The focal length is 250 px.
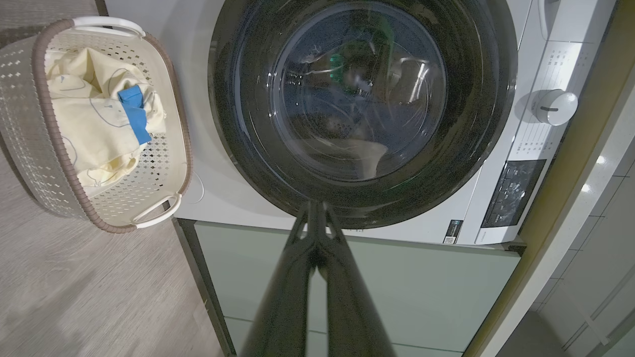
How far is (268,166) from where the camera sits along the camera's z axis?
471 millimetres

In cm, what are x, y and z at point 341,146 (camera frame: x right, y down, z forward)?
(4.8, -6.2, 48.2)

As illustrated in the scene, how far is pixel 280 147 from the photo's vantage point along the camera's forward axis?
18.50 inches

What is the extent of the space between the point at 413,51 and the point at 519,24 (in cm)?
14.5

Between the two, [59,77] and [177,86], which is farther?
[177,86]

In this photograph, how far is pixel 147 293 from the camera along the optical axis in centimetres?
59.8

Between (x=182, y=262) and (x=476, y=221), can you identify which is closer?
(x=476, y=221)

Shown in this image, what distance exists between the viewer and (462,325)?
625 mm

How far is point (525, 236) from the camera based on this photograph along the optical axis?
1.642 ft

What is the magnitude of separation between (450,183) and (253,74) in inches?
15.14

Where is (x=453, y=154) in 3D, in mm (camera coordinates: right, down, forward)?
(229, -40, 410)

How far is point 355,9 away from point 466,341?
0.838m

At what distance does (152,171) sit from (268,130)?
0.260m

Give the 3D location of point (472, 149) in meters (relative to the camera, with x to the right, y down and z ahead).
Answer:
(0.252, -0.048, 0.395)

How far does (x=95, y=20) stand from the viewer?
11.14 inches

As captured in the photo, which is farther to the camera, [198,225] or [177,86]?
[198,225]

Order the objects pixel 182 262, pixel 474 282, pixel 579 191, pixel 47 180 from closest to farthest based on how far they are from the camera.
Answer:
pixel 47 180 → pixel 579 191 → pixel 474 282 → pixel 182 262

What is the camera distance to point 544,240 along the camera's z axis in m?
0.464

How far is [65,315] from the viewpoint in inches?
16.05

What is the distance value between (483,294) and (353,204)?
1.278 feet

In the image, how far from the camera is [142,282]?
0.583 meters

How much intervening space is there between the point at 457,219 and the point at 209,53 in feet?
1.793

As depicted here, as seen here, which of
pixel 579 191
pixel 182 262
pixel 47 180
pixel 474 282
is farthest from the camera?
pixel 182 262
